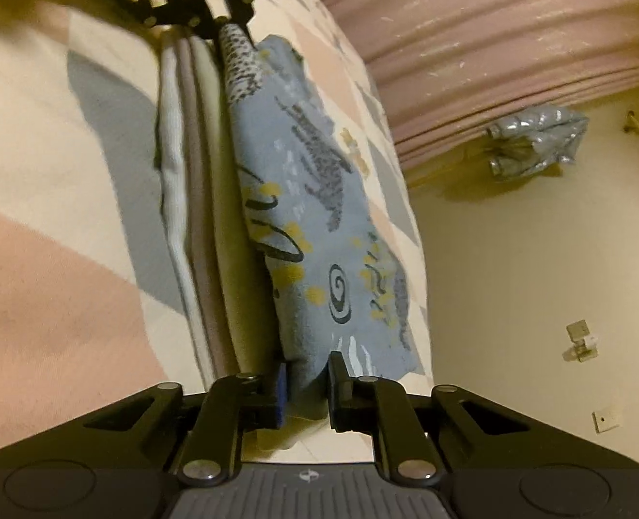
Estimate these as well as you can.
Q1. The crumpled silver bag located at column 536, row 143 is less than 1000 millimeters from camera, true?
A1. no

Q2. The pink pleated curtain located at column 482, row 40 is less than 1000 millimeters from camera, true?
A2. no

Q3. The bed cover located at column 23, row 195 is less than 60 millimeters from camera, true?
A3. no

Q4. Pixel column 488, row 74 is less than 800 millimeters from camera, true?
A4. no

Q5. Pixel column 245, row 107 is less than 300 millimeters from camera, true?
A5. yes

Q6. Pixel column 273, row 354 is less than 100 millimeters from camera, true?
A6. no

